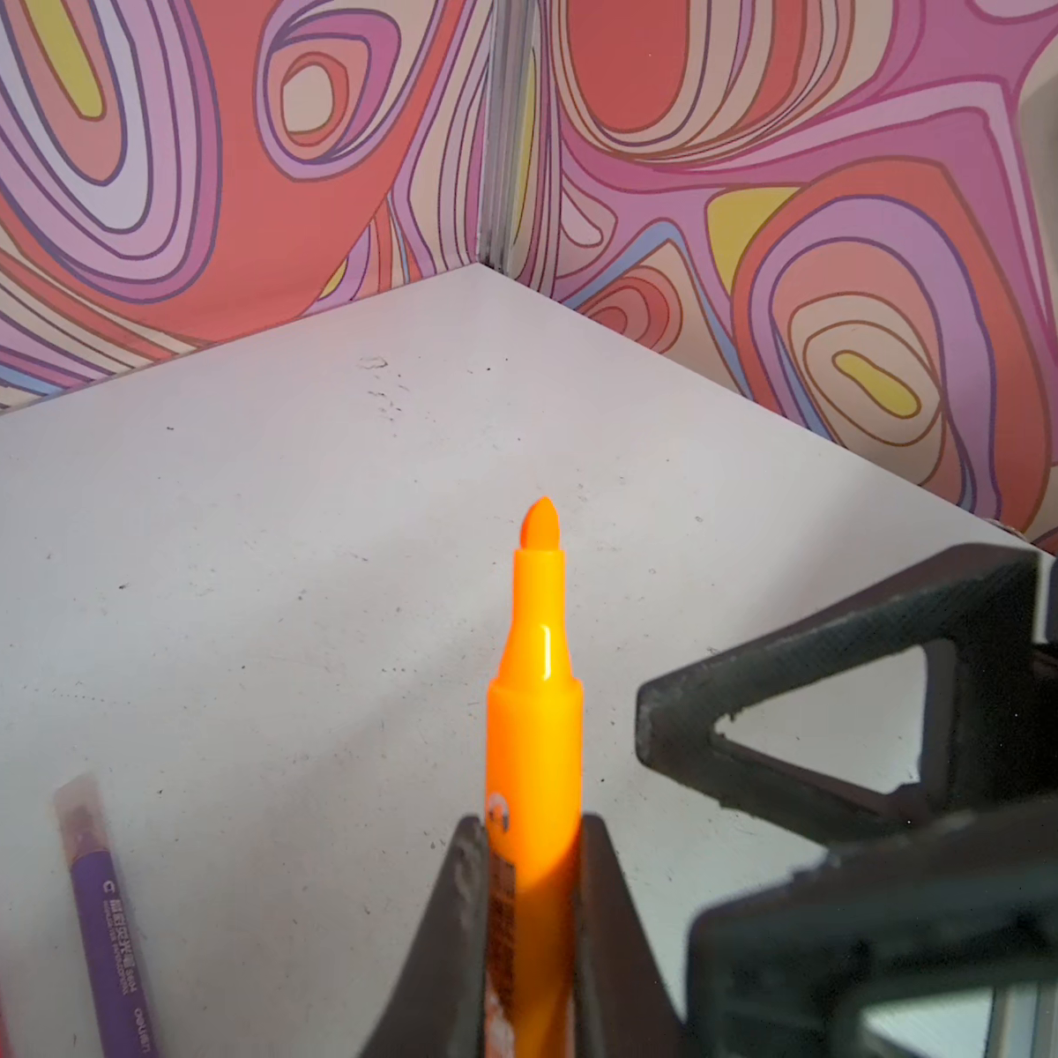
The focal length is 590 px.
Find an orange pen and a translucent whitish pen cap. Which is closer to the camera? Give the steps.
Orange pen: pixel (532, 806), depth ~ 8.2 cm
Translucent whitish pen cap: pixel (79, 795), depth ~ 28.3 cm
Compare the depths: 8.2 < 28.3
Answer: orange pen
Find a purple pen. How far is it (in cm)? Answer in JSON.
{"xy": [108, 935], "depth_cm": 24.0}
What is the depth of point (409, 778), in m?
0.310
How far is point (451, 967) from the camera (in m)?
0.065
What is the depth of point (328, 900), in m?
0.267
